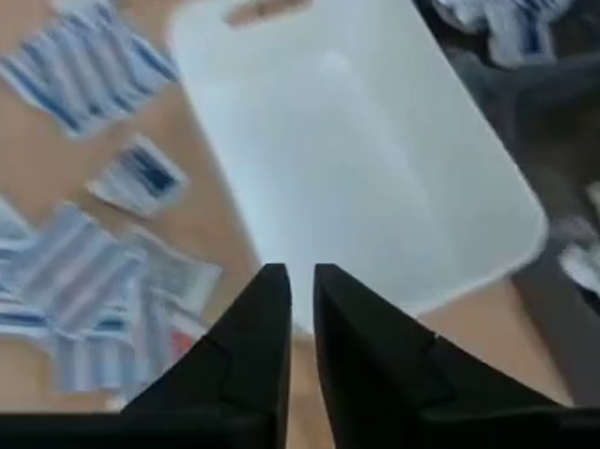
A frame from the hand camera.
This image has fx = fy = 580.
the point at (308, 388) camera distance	325 millimetres
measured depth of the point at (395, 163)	377 millimetres
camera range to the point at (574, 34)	422 millimetres
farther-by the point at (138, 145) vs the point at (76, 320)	50 millimetres
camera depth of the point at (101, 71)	365 millimetres
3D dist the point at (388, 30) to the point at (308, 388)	216 millimetres
